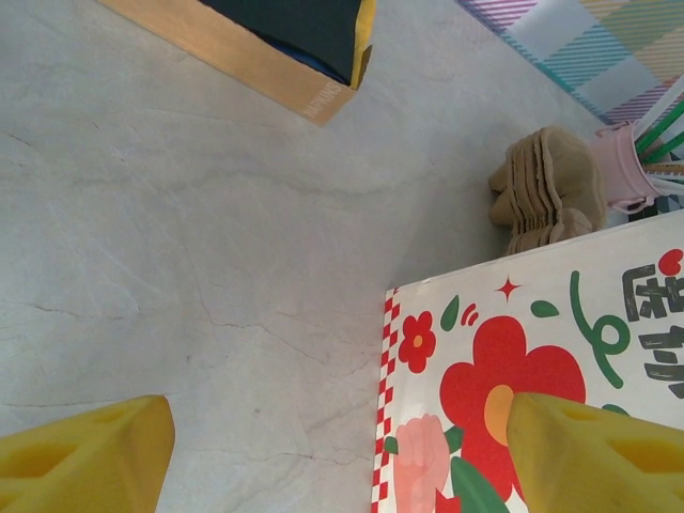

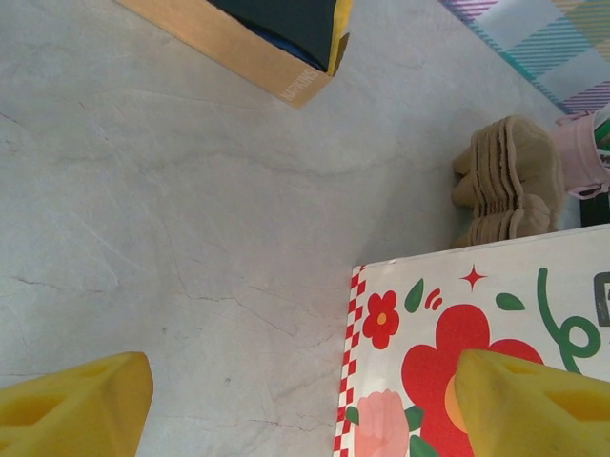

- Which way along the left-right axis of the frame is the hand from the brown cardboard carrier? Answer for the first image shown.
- right
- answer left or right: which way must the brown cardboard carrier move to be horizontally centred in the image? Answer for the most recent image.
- right
